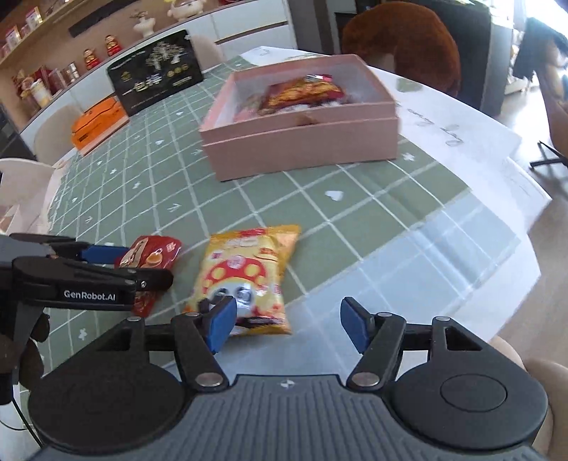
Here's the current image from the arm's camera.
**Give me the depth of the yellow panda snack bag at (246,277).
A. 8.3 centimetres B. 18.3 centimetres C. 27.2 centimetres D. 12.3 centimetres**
B.

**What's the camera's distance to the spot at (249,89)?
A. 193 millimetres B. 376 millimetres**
B.

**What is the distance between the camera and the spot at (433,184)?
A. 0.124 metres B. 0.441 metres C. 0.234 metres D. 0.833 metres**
C.

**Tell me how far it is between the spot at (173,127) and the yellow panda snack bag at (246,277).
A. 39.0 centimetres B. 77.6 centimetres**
A.

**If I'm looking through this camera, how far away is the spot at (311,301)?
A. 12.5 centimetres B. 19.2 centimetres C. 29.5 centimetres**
B.

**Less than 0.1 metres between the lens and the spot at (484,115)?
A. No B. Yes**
A.

